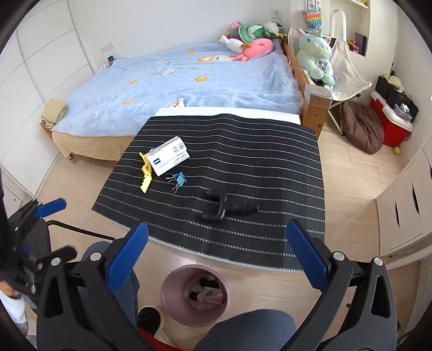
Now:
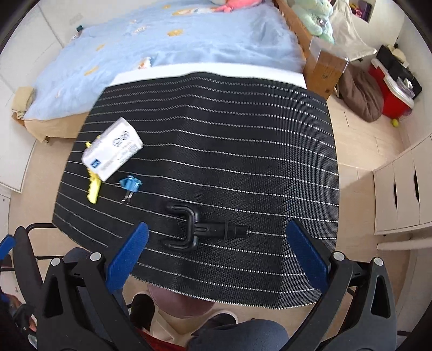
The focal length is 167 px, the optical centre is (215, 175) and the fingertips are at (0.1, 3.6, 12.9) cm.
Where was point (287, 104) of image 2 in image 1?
[286, 136]
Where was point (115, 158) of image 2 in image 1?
[170, 161]
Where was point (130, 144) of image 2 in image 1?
[182, 153]
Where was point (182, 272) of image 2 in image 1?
[211, 238]
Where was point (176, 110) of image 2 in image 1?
[210, 137]
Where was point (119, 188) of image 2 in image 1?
[166, 183]
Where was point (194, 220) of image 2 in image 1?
[224, 199]
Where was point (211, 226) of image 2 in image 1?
[235, 203]
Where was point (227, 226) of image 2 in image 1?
[245, 204]
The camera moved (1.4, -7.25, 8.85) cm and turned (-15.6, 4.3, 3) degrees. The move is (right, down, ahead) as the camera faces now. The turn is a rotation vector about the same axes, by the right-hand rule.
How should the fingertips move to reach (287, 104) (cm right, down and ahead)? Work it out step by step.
In image 1: (286, 136)
Lens distortion: too large to triangulate
Depth ≈ 20.0 cm
Right of the camera ≈ 9.8 cm
Down from the camera ≈ -9.7 cm
From the fingertips = (right, down, depth) - fingertips = (9.8, -9.7, 20.0) - (0.1, 3.6, 12.9) = (9.7, -13.3, 7.1) cm
Is that point where the fingertips would close? no
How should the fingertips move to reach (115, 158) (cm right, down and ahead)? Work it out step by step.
In image 1: (170, 161)
Lens distortion: significant, but it mostly cancels in the depth
With the camera's turn undone = (170, 161) rotated by (15.6, -4.3, -3) degrees = (151, 115)
Parallax in y = 115 - 158 = -43 px
Pixels from centre = 115 - 175 = -60 px
Depth = (focal length × move down - pixels from centre × move ahead) / parallax = (167 × (-7.25) - (-60) × 8.85) / (-43) = (-1210.75 - (-531)) / (-43) = -679.75 / (-43) = 15.8 cm
Right of the camera ≈ -11.0 cm
Down from the camera ≈ -1.9 cm
From the fingertips = (right, down, depth) - fingertips = (-11.0, -1.9, 15.8) - (0.1, 3.6, 12.9) = (-11.1, -5.5, 2.9) cm
Is that point where the fingertips would close? no
